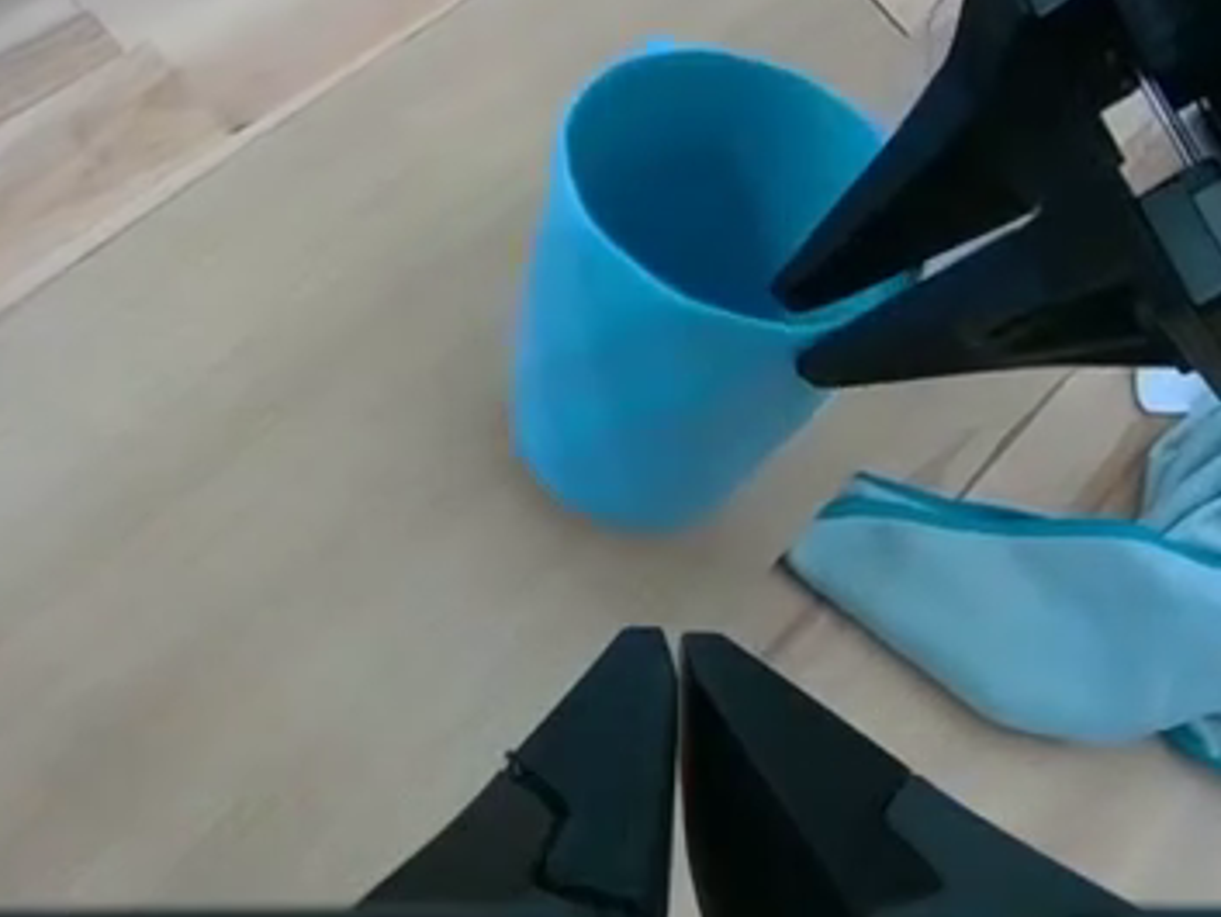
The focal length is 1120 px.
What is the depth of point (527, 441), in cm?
30.0
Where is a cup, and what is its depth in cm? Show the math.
Position in the image: (714, 147)
Opposite edges: (654, 528), (757, 61)
Size in the image = sqrt((757 - 654)**2 + (528 - 61)**2) = 478 px
Physical size ~ 12.0 cm
Depth = focal length * physical size / size in the image = 1120 * 12.0 / 478 = 28.1 cm
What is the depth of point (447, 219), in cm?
33.7
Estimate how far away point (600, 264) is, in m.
0.23
